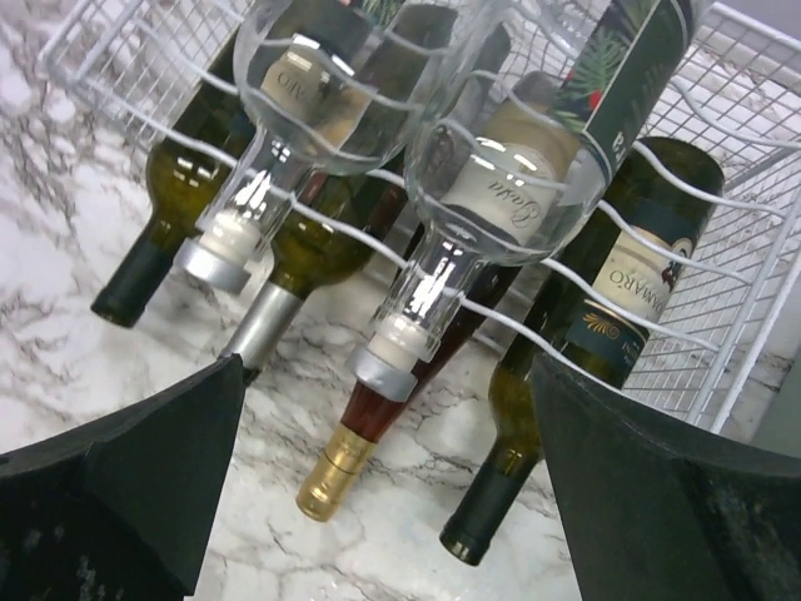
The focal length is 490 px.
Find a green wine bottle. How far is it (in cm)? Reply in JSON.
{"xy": [621, 268], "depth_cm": 29.0}
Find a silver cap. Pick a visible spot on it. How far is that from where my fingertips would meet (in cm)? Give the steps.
Where the fingertips would meet: pixel (385, 368), depth ≈ 14.9 cm
Silver cap: pixel (195, 259), depth ≈ 21.4 cm
Ahead = object depth − fingertip depth = 21.4 − 14.9 = 6.5 cm
Right of the fingertips ≈ -8.6 cm
Down from the fingertips ≈ -3.9 cm
Straight-line distance = √(ahead² + right² + down²) = √(6.5² + (-8.6)² + (-3.9)²) = 11.5 cm
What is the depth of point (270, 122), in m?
0.218
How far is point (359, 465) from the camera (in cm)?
32.0
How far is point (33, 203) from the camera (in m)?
0.386
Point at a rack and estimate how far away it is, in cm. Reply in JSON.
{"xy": [730, 103], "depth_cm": 39.1}
